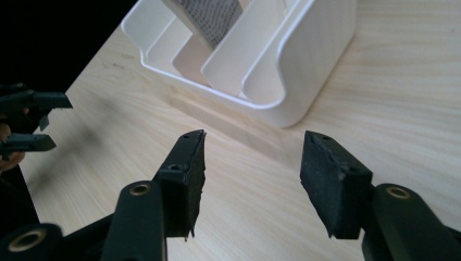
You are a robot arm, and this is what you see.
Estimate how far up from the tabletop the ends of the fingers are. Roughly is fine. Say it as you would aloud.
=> Ninety-six millimetres.
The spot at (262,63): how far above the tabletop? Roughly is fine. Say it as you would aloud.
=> Fifty-eight millimetres.
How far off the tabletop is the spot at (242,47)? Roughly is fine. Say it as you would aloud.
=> Thirty-nine millimetres.
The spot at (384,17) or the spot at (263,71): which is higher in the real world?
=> The spot at (263,71).
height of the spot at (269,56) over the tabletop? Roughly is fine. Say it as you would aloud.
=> Fifty-six millimetres.
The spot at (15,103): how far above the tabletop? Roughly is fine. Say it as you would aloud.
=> One hundred four millimetres.
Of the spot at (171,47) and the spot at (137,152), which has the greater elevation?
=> The spot at (171,47).
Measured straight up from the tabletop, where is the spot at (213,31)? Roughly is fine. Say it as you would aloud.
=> Seventy-three millimetres.
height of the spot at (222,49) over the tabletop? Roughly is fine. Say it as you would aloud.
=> Fifty-nine millimetres.
